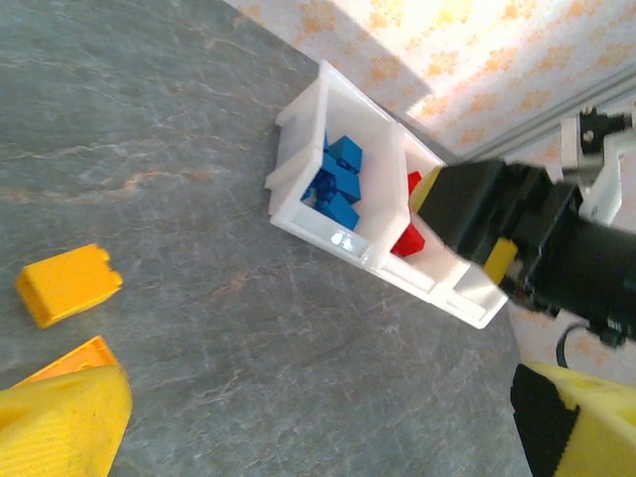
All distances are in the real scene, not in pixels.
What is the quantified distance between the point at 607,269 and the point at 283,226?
23.5 cm

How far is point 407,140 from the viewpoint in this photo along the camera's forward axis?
473 mm

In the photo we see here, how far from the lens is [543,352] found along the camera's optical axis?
678 mm

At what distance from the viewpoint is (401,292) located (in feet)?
1.60

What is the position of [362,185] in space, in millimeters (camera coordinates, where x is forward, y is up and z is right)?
(452, 62, 57)

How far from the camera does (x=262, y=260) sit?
1.167 feet

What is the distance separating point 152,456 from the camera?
9.49 inches

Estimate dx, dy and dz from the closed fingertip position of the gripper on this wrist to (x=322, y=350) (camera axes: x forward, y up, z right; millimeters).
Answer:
(273, -69, 8)

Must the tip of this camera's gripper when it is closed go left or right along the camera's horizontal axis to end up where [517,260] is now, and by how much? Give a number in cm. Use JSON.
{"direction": "right", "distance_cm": 11.5}

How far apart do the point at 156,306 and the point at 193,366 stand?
50mm

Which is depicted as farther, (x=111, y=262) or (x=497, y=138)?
(x=497, y=138)

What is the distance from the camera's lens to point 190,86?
0.37m

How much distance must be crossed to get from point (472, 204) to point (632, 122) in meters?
0.10

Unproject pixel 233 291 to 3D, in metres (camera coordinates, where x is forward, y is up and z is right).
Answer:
(0.324, -0.043, -0.066)

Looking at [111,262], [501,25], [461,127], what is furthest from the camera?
[461,127]

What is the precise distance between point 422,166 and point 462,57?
0.772 feet

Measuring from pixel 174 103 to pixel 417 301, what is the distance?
14.35 inches

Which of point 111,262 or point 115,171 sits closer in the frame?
point 111,262

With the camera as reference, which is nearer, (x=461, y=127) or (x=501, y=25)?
(x=501, y=25)

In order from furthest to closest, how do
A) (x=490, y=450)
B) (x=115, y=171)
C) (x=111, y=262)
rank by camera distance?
(x=490, y=450), (x=115, y=171), (x=111, y=262)

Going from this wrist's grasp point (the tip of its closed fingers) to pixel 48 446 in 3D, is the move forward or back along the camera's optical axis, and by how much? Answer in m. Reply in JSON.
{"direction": "back", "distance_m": 0.023}

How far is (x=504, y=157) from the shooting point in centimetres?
81.2

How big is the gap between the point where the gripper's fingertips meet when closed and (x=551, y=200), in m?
0.18

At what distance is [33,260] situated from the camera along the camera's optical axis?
0.23 m

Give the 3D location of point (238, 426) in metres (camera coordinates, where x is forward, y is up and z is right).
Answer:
(0.285, -0.137, -0.055)

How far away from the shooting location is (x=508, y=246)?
224 mm

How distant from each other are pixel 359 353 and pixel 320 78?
27.9 cm
